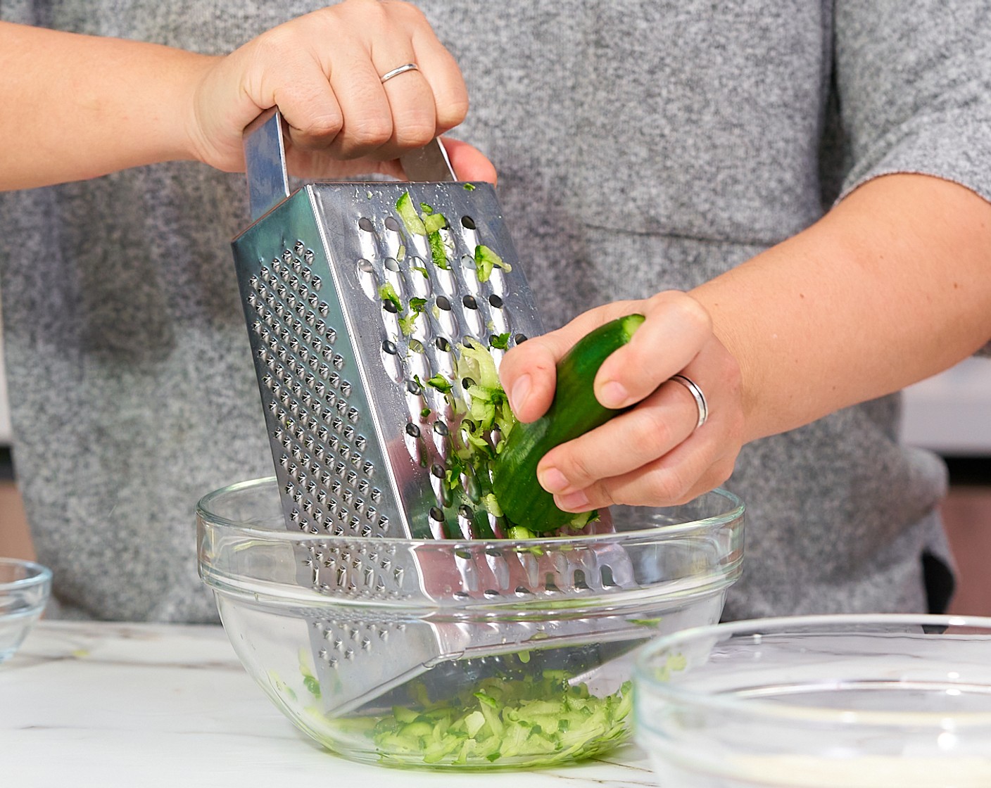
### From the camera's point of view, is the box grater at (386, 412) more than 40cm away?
yep

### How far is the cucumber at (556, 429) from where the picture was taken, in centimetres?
Looks like 64.3cm.

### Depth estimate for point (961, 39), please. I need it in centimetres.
90.9cm, roughly.

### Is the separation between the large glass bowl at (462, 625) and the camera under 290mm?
nope

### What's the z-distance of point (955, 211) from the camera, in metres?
0.854m or so.

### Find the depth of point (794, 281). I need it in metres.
Maybe 0.809m.

